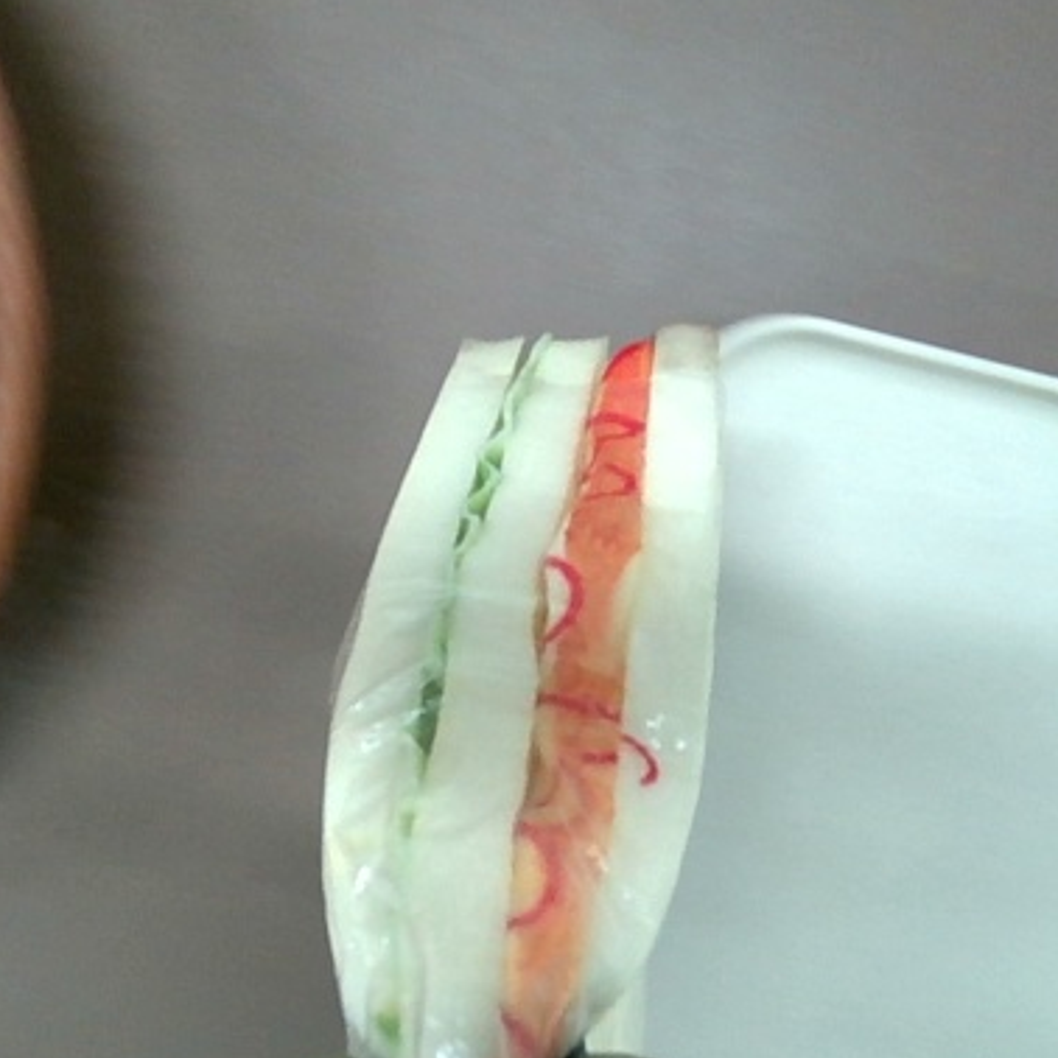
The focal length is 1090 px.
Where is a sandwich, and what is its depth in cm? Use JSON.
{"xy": [527, 743], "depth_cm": 14.0}
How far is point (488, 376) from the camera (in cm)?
18.9
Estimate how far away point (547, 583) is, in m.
0.155
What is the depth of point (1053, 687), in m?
0.285
